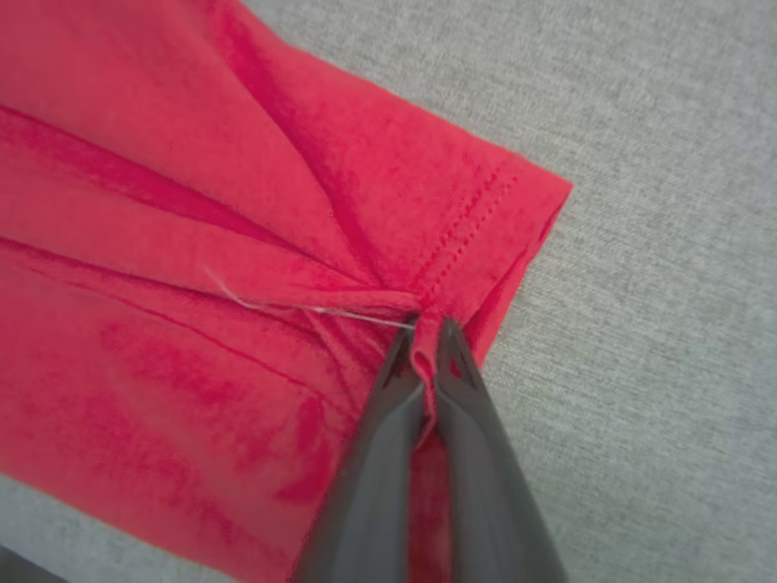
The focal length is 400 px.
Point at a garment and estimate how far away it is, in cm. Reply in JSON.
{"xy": [146, 160], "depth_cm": 10.1}
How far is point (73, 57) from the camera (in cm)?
9.9
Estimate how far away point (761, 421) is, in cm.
10.6
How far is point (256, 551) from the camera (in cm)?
10.7
